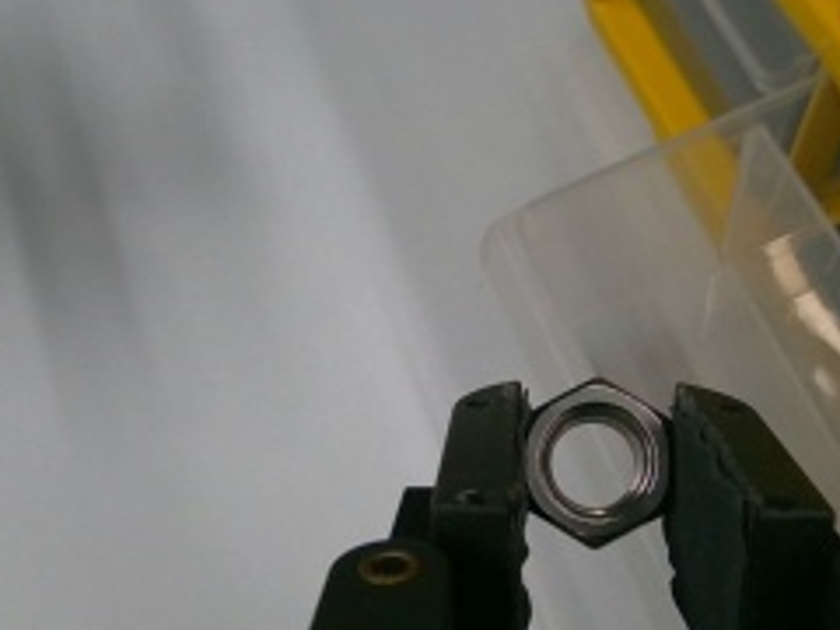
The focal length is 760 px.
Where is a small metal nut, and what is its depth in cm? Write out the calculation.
Pixel: (600, 404)
Opposite edges: (596, 379), (596, 544)
Size in the image = 544 - 379 = 165 px
True size ≈ 2.5 cm
Distance from the camera = focal length · true size / size in the image = 760 · 2.5 / 165 = 11.5 cm
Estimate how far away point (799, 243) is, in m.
0.208
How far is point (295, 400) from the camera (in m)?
0.296
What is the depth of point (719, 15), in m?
0.219
